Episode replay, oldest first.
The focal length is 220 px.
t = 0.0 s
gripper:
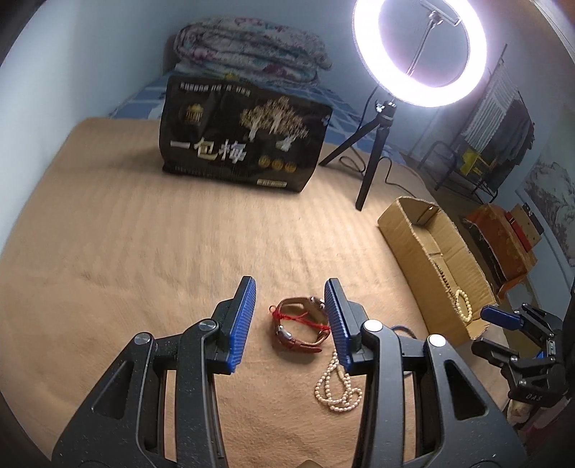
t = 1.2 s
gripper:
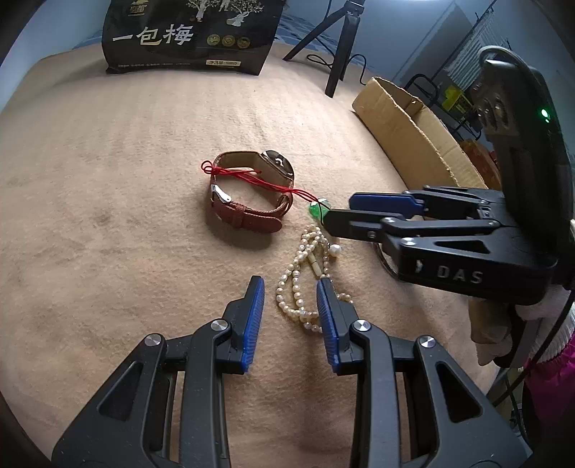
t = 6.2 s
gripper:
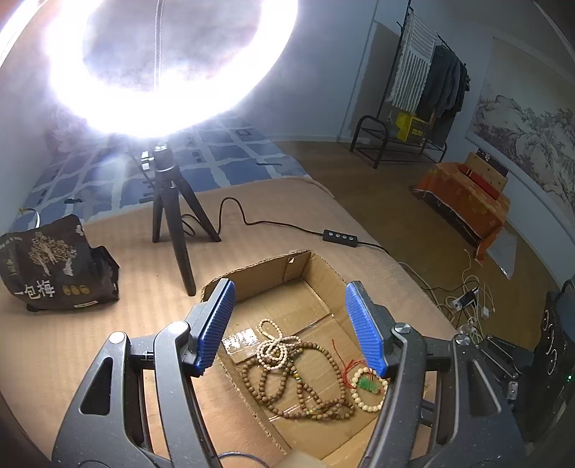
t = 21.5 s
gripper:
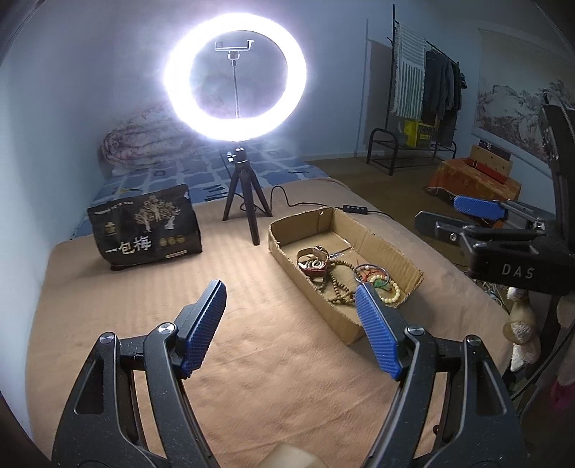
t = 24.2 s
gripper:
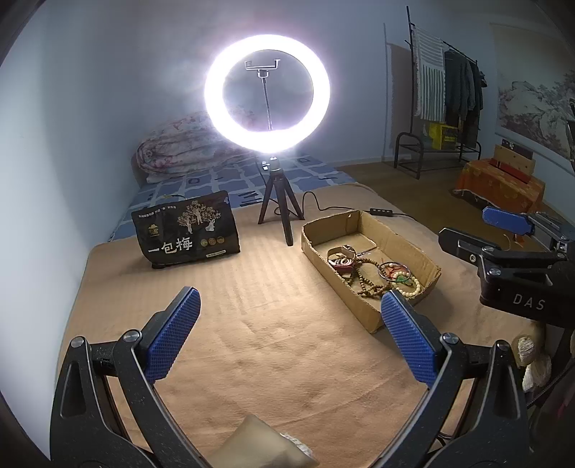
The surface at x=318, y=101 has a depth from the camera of 410 millimetres.
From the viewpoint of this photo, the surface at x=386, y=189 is 1558 millimetres away.
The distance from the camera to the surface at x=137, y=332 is 62 millimetres.
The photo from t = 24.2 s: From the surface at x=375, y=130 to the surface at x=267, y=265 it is 2033 millimetres.
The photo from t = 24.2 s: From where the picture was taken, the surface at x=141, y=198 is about 900 millimetres away.
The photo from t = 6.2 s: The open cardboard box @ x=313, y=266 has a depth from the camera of 312 millimetres.
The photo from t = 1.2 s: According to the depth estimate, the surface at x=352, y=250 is 164 millimetres from the camera.
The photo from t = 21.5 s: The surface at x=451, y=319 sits 295 millimetres from the camera.
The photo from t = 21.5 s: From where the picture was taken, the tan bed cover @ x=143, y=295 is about 330 millimetres away.
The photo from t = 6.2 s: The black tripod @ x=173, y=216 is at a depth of 247 millimetres.
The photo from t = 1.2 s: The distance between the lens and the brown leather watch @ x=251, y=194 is 155 millimetres.
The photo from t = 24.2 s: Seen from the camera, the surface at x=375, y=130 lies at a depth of 1945 millimetres.
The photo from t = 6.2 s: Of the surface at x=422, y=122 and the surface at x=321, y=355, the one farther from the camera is the surface at x=422, y=122.
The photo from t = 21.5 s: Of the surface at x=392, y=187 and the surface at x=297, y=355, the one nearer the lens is the surface at x=297, y=355.
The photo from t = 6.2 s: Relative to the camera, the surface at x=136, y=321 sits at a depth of 228 millimetres.
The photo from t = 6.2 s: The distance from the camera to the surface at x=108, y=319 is 213 millimetres.
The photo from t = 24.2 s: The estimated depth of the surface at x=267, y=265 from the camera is 459 millimetres.
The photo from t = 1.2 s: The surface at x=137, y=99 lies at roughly 159 millimetres from the camera.
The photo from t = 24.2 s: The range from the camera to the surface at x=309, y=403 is 222 millimetres.
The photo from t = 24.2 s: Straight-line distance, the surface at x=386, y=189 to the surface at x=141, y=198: 1608 millimetres.
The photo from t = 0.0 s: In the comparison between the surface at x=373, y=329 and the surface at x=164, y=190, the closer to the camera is the surface at x=373, y=329.
